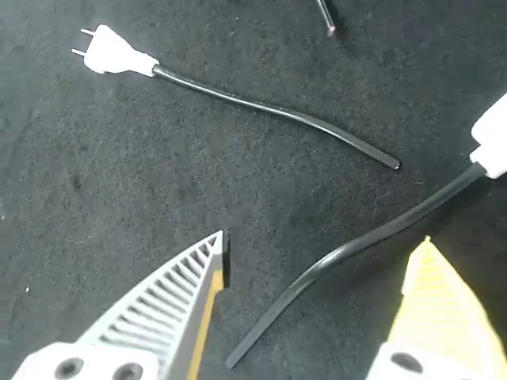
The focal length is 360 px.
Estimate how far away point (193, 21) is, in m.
0.190
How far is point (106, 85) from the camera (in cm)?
20.0
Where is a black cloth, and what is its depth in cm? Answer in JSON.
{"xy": [198, 173], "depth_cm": 17.5}
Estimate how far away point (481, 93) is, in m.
0.142
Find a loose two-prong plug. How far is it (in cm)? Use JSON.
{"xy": [111, 55], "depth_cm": 19.2}
